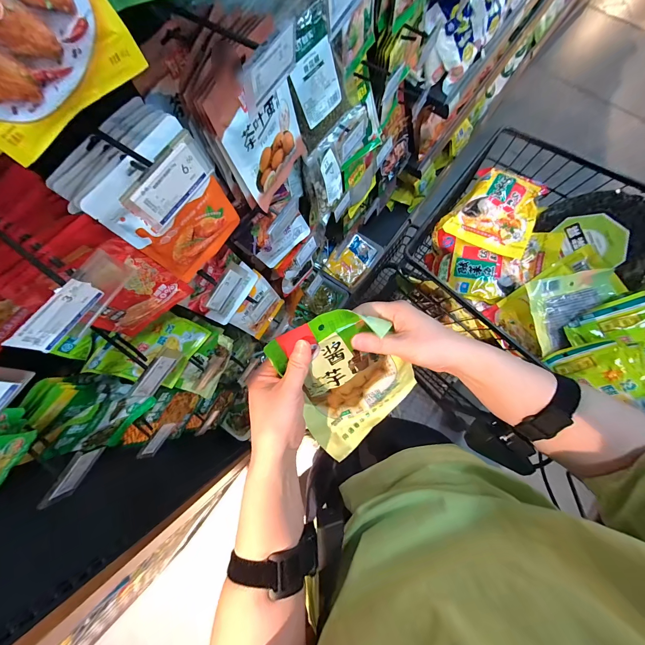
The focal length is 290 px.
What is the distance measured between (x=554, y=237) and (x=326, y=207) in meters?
0.468

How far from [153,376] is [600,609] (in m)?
0.491

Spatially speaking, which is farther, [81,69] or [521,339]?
[521,339]

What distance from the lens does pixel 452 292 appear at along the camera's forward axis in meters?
0.493

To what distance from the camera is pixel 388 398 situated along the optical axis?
15.16 inches

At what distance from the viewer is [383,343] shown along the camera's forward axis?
28.7cm

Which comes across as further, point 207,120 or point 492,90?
point 492,90

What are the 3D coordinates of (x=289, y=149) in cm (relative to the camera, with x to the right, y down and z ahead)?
(-5.0, -26.2, 43.4)

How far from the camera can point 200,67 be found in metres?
0.294

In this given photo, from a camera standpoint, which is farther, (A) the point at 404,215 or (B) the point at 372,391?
(A) the point at 404,215

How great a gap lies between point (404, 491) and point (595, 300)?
1.620 ft

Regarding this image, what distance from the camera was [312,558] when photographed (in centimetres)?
28.7

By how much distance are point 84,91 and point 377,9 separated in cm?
55.6

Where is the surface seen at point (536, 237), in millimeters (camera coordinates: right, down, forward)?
(432, -171, 576)

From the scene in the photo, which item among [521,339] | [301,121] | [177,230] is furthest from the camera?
[521,339]

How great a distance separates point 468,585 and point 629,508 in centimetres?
14.9

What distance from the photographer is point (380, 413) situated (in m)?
0.382

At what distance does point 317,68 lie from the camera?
1.340 feet

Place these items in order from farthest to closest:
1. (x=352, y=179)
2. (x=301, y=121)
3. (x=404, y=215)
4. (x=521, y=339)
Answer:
(x=404, y=215)
(x=352, y=179)
(x=521, y=339)
(x=301, y=121)

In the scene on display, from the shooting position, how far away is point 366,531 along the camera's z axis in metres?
0.324

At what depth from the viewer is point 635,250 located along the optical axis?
1.630 ft

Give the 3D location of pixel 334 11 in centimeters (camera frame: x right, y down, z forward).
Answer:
(1.2, -31.7, 29.1)

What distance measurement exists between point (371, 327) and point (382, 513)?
0.228 m
